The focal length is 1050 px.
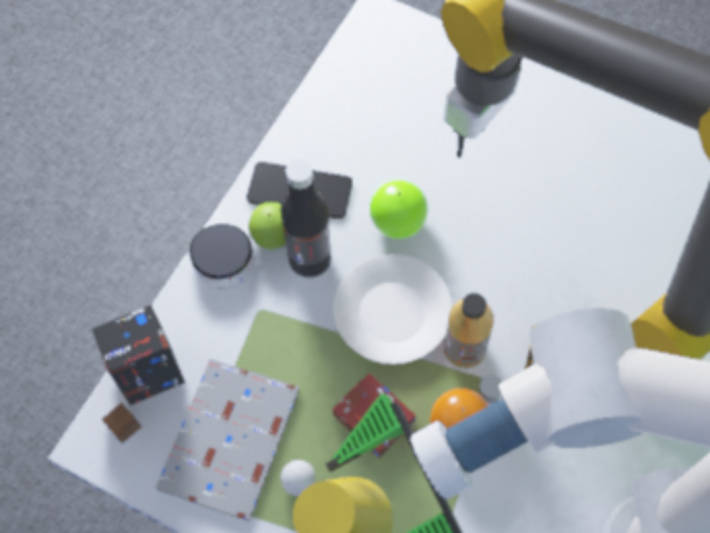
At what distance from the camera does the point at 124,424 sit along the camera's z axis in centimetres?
130.9

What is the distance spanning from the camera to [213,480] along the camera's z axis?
1297 millimetres

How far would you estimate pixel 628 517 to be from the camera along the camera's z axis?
1.244 metres

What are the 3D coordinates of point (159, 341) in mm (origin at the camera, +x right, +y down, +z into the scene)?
(-233, 90, 1255)

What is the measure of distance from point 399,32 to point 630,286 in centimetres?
52.6

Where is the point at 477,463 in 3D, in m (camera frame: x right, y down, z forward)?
(0.107, 0.172, 0.908)

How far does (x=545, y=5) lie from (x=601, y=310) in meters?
0.342

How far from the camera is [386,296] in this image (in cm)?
141.1

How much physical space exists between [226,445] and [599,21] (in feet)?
2.228

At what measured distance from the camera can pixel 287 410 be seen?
1.335m

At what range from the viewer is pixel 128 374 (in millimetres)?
1271

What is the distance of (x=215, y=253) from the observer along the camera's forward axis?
1409 mm

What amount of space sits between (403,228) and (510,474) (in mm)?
351

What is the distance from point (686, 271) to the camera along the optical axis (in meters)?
1.090

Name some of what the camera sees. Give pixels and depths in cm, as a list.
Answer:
- bottle (306, 224): 129.9 cm
- plate (393, 308): 140.3 cm
- book (228, 439): 132.0 cm
- box (139, 356): 124.8 cm
